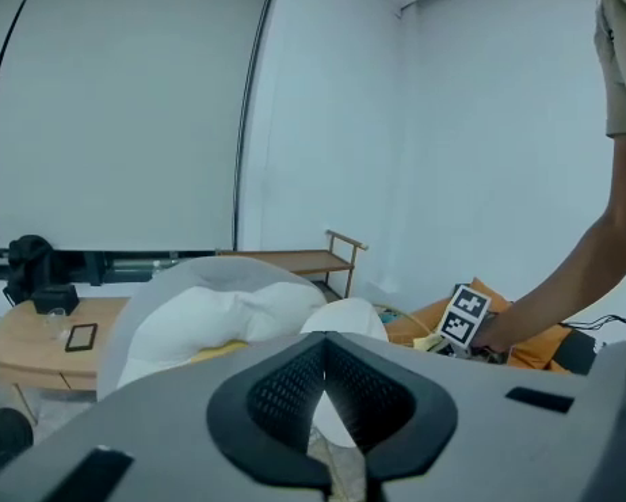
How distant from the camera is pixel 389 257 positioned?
1.589 meters

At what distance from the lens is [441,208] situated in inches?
46.40

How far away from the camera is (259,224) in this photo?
43.52 inches

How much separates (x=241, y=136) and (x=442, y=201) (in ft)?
4.288

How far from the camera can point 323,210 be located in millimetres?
1281

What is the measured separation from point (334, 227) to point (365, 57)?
48.93 inches

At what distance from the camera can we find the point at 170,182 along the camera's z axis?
96.9 centimetres

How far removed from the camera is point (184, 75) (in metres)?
0.787

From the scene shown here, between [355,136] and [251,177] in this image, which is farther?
[355,136]

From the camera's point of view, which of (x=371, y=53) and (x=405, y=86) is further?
(x=405, y=86)

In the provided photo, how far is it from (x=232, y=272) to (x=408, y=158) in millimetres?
1432

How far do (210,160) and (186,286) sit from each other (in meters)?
0.873

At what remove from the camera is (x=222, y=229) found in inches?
46.82

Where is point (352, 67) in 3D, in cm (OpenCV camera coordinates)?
(25.8, -121.3, 102.5)

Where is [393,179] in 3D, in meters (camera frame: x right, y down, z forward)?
(0.627, -0.546, 1.451)

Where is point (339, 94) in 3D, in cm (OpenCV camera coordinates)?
(16.1, -98.2, 105.9)

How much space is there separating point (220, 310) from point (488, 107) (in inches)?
63.25

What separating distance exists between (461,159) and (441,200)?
0.292 meters

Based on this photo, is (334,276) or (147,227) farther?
(334,276)

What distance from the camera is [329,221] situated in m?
1.329

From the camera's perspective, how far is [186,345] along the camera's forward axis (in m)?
0.433
